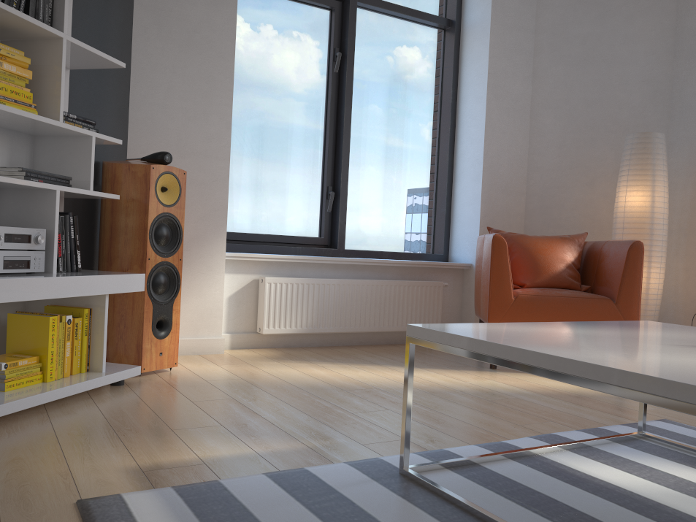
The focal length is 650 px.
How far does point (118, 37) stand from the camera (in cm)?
341

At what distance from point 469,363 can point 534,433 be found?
1.54m

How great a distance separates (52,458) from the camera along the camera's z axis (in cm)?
188

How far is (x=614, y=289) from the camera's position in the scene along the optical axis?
12.4 ft

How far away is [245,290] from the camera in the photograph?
4.07 m

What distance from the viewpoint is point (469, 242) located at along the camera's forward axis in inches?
193

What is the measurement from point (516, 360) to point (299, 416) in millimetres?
1219

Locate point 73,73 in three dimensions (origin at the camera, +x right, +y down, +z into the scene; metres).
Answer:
(-1.31, -0.90, 3.09)

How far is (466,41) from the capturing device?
5018mm

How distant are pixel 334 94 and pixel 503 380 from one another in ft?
7.73

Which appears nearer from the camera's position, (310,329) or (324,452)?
(324,452)

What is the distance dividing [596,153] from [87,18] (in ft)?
11.9

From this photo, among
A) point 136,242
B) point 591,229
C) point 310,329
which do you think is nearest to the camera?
point 136,242

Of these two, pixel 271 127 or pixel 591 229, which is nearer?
pixel 271 127

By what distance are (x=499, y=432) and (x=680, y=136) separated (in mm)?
3306

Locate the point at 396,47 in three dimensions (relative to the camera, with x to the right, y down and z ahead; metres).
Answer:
(0.37, -1.63, 4.94)

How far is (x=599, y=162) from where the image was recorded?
16.0 ft

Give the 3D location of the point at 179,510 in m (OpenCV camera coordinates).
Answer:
(-0.40, 0.59, 1.53)

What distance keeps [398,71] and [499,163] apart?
1.04 metres

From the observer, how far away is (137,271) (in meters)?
3.05

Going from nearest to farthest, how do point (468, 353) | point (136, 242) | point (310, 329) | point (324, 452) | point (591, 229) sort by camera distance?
point (468, 353)
point (324, 452)
point (136, 242)
point (310, 329)
point (591, 229)

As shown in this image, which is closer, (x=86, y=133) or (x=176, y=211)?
(x=86, y=133)

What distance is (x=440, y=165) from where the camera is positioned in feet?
16.9
